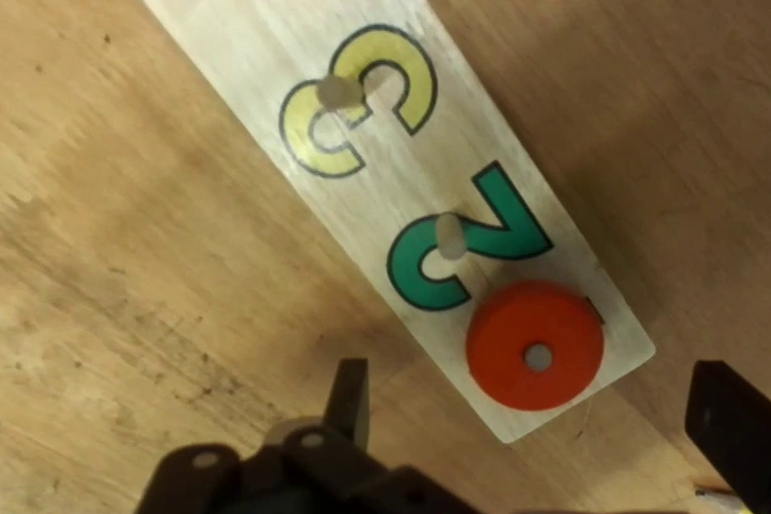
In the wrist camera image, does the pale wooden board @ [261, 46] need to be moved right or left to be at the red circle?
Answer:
Right.
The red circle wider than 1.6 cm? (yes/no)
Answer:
Yes.
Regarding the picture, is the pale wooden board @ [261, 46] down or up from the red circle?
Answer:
Up.
